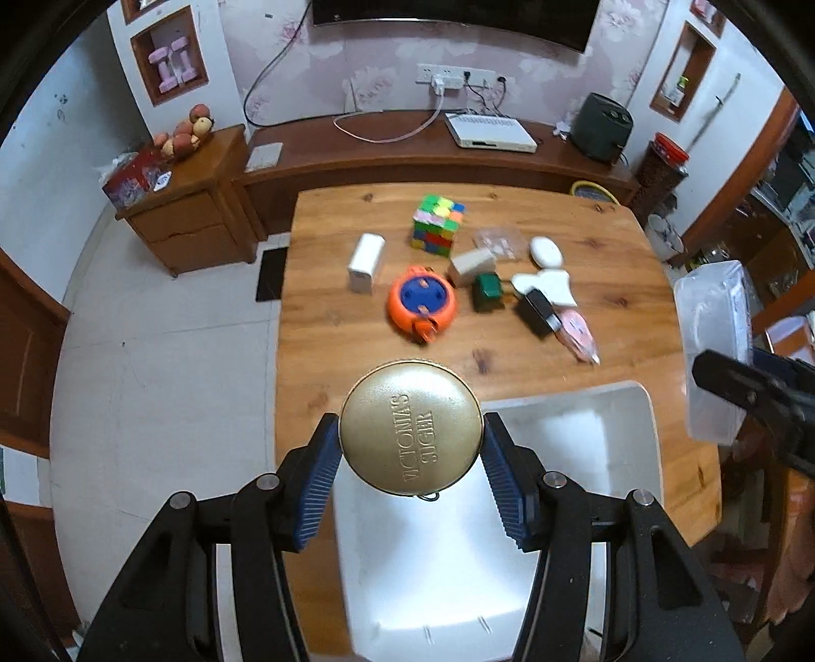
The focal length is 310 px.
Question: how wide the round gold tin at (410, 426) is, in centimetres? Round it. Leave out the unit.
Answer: 5

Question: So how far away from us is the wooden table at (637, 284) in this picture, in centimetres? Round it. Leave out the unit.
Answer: 42

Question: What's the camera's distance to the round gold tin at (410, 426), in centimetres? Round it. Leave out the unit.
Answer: 10

